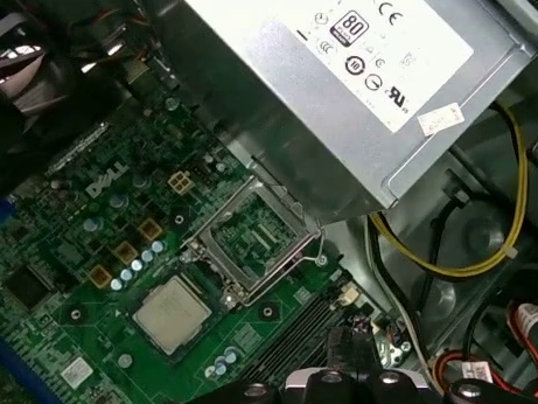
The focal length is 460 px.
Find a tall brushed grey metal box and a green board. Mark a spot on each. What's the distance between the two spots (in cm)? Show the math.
Tall brushed grey metal box: at (326, 30), depth ≈ 15.3 cm
Green board: at (149, 176), depth ≈ 27.4 cm
Gap in the image plane ≈ 11.7 cm
Depth gap = 27.4 − 15.3 = 12.1 cm
Total distance = √(gap in the image plane² + depth gap²) = √(11.7² + 12.1²) = 16.8 cm
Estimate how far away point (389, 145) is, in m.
0.150
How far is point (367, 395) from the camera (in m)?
0.109
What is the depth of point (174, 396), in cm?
25.5
